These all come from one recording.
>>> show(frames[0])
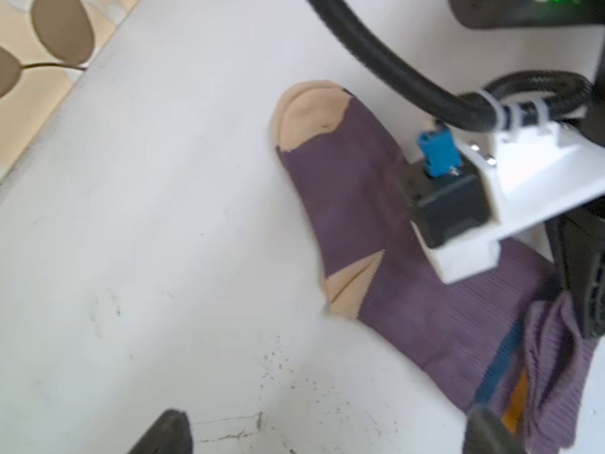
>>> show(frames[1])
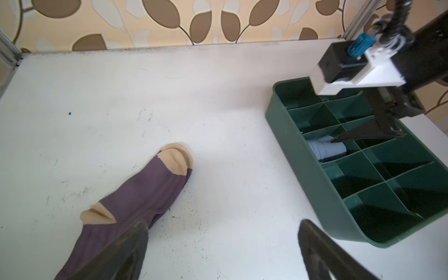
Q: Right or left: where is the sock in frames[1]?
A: Left.
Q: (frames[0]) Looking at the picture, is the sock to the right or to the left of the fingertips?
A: Right.
